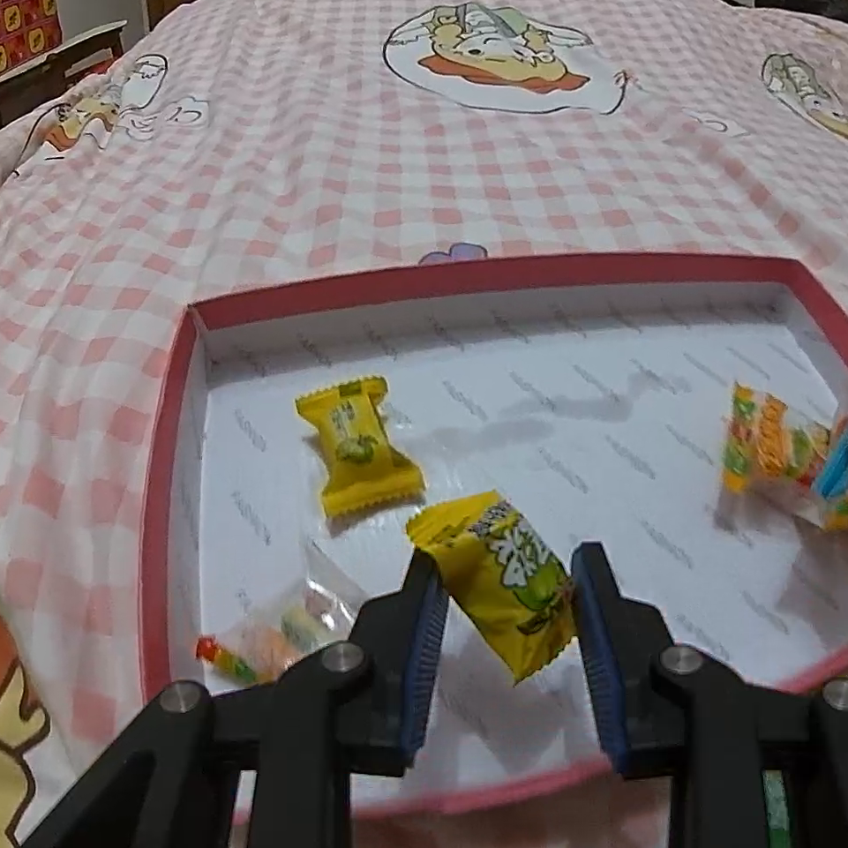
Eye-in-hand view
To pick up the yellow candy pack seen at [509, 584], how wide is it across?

I'd estimate 2 cm.

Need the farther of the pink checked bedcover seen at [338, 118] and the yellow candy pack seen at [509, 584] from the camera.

Looks like the pink checked bedcover.

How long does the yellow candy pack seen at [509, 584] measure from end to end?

close to 4 cm

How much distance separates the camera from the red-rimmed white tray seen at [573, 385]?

Depth: 21 cm.

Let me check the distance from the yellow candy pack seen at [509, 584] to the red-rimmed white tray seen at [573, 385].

Around 12 cm.

